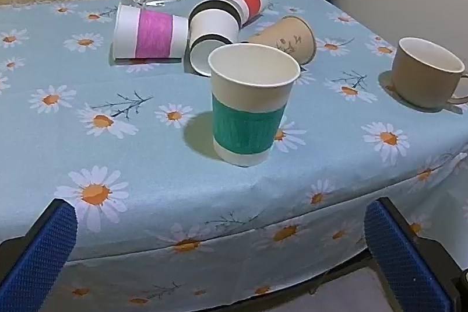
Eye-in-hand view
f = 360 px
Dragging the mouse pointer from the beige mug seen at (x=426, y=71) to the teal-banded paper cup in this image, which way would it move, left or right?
Left.
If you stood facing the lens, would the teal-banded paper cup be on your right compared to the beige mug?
Yes.
